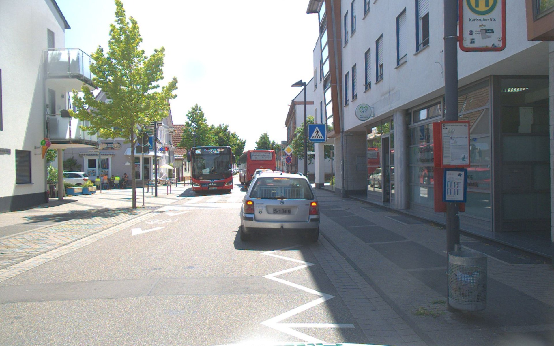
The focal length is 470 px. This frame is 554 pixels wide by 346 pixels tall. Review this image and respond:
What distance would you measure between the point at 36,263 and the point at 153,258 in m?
2.09

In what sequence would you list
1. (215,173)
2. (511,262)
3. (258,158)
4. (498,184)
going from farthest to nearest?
(258,158), (215,173), (498,184), (511,262)

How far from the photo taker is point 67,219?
16.0 metres

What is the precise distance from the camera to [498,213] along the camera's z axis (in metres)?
9.43

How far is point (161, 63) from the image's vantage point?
19.2 m

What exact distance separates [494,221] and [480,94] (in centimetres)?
381

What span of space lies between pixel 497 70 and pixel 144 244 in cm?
791

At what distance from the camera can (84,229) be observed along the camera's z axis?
13.1 meters

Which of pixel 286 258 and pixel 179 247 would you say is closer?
pixel 286 258

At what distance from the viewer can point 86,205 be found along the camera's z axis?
21.7 meters

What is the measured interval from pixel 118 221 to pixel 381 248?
9229 mm

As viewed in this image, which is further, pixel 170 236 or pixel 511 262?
pixel 170 236

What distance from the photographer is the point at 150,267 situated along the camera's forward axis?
7395 mm

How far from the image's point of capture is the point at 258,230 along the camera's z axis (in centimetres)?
947

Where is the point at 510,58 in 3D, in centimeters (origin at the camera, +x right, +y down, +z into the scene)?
(396, -185, 805)

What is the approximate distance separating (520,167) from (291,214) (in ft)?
15.5

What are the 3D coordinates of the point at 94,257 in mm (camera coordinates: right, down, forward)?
(-3450, 1539, 8608)

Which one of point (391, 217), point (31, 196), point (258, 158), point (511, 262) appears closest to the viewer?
point (511, 262)

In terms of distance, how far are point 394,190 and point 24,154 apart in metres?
15.6

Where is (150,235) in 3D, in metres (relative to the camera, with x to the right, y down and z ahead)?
(-3.19, 1.52, 11.37)

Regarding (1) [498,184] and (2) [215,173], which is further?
(2) [215,173]

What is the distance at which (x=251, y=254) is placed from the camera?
28.2 feet

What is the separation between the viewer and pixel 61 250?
9.72 meters
